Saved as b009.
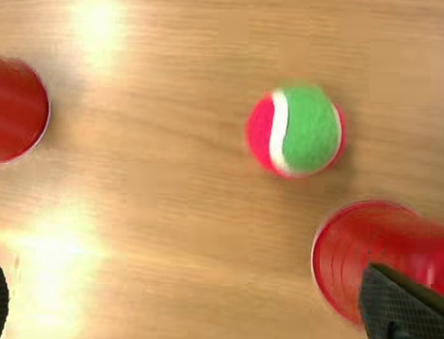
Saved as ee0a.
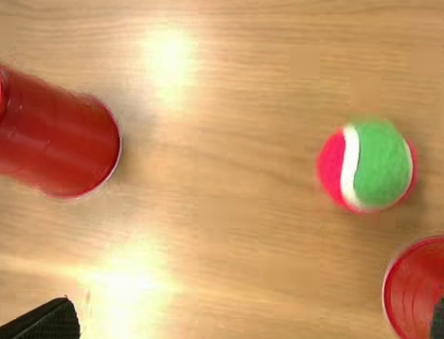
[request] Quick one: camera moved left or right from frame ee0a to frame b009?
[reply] Right
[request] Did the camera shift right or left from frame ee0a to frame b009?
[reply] Right
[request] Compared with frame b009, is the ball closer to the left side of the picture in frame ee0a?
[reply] No
